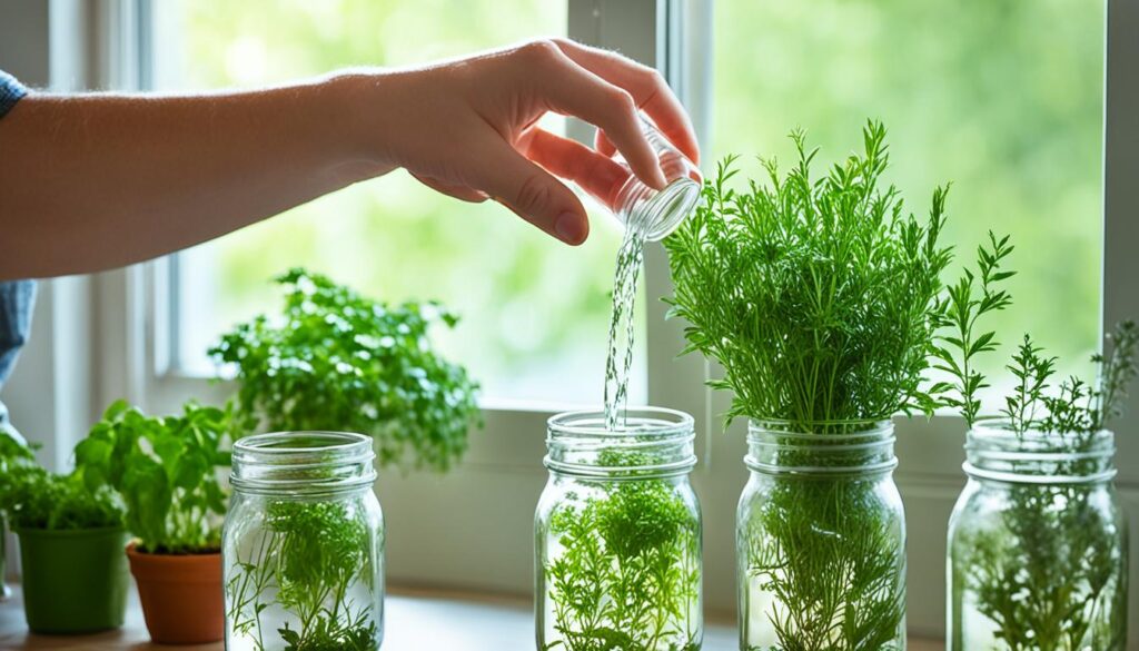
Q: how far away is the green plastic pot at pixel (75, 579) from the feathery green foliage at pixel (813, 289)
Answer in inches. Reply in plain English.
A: The 3D distance between the feathery green foliage at pixel (813, 289) and the green plastic pot at pixel (75, 579) comes to 23.3 in.
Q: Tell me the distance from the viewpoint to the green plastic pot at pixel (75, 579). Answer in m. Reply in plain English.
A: From the viewpoint of this photo, the green plastic pot at pixel (75, 579) is 1.430 m away.
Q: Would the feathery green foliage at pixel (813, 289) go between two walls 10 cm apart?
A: No.
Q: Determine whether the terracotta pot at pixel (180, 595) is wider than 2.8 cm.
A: Yes.
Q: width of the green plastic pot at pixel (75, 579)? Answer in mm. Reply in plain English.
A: In reality, the green plastic pot at pixel (75, 579) is 84 mm wide.
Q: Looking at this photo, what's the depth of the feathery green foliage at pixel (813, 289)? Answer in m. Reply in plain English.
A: Along the camera's viewing axis, the feathery green foliage at pixel (813, 289) is 1.189 m out.
